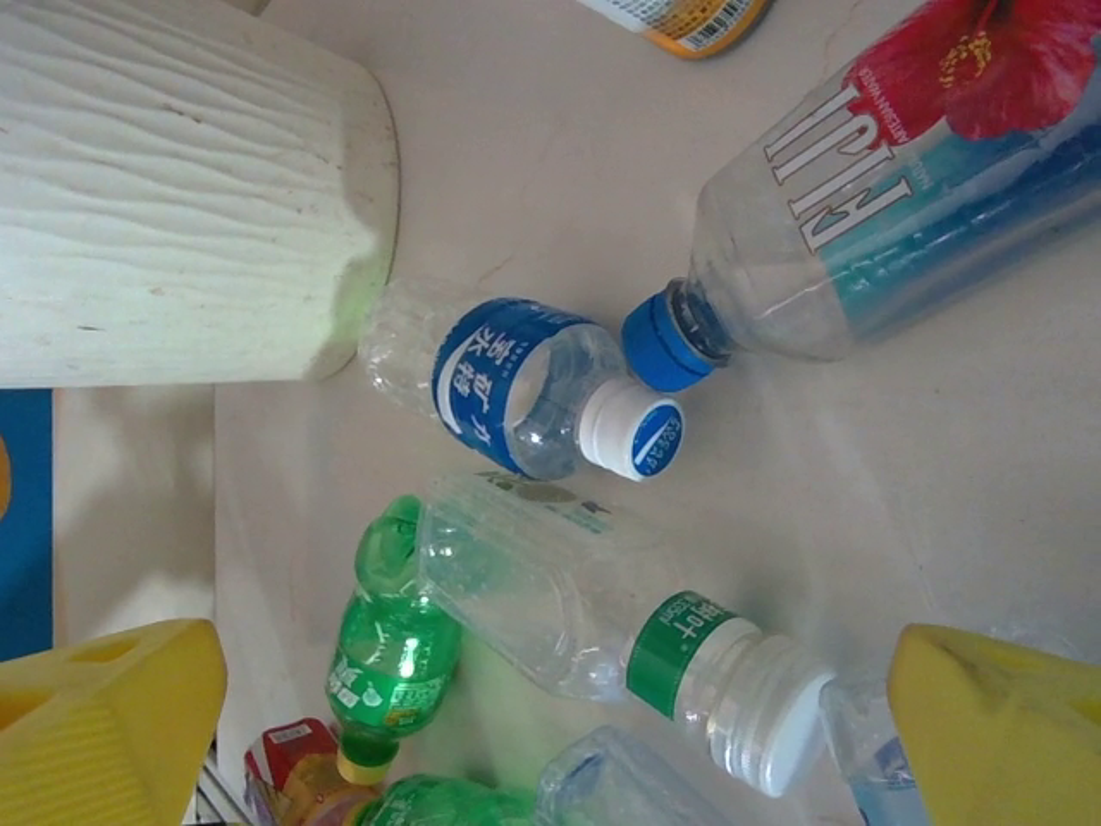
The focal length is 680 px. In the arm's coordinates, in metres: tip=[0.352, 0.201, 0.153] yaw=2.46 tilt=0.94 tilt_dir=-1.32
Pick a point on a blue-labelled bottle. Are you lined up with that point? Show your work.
Blue-labelled bottle: at (525, 379)
Spot straight below the gripper: (923, 547)
Error right in the picture ~ -0.104 m
Error up in the picture ~ 0.049 m
Picture right, in the arm's axes = (cos(yaw), sin(yaw)) = (cos(2.46), sin(2.46)) = (-0.777, 0.630)
Picture up, in the arm's axes = (-sin(yaw), cos(yaw)) = (-0.630, -0.777)
Move = error right * picture right + error up * picture up = -0.104 * (-0.777, 0.630) + 0.049 * (-0.630, -0.777) = (0.050, -0.104) m
Target = tip + move = (0.352, 0.201) + (0.050, -0.104) = (0.402, 0.097) m
Length of the move = sqrt(0.050**2 + (-0.104)**2) = 0.115 m
Lined up (within 0.02 m)? 0.115 >= 0.02, so no
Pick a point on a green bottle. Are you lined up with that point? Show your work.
Green bottle: at (396, 658)
Spot straight below the gripper: (923, 547)
Error right in the picture ~ -0.210 m
Error up in the picture ~ -0.073 m
Picture right, in the arm's axes = (cos(yaw), sin(yaw)) = (cos(2.46), sin(2.46)) = (-0.777, 0.630)
Picture up, in the arm's axes = (-sin(yaw), cos(yaw)) = (-0.630, -0.777)
Move = error right * picture right + error up * picture up = -0.210 * (-0.777, 0.630) + (-0.073) * (-0.630, -0.777) = (0.209, -0.076) m
Target = tip + move = (0.352, 0.201) + (0.209, -0.076) = (0.561, 0.125) m
Length of the move = sqrt(0.209**2 + (-0.076)**2) = 0.222 m
Lined up (within 0.02 m)? 0.222 >= 0.02, so no
